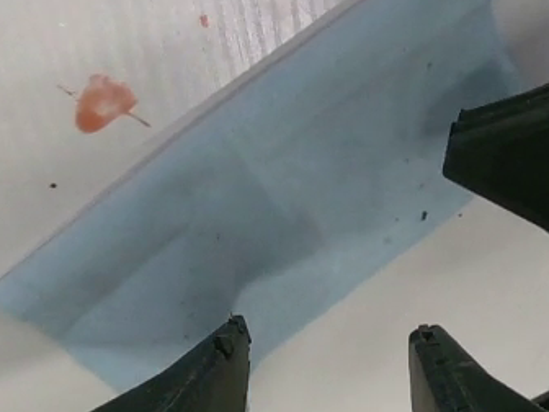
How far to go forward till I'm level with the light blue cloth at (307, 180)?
around 3.8cm
